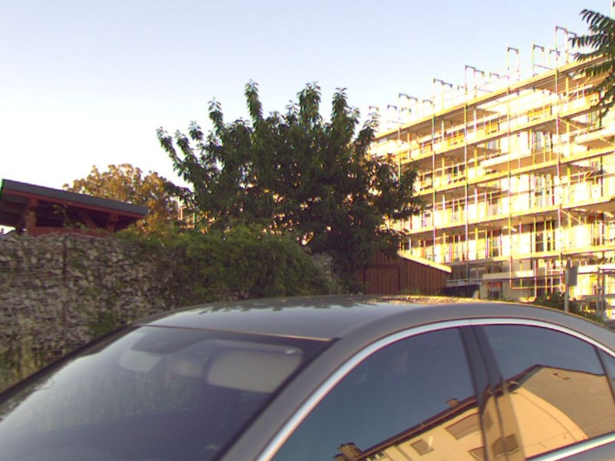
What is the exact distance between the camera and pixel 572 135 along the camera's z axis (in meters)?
38.4

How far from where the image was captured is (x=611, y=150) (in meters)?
33.3

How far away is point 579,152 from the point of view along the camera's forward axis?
34025 mm

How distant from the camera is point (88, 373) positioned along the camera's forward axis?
2743mm

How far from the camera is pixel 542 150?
37906 mm

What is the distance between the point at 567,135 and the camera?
1523 inches

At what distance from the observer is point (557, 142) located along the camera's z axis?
39189 mm
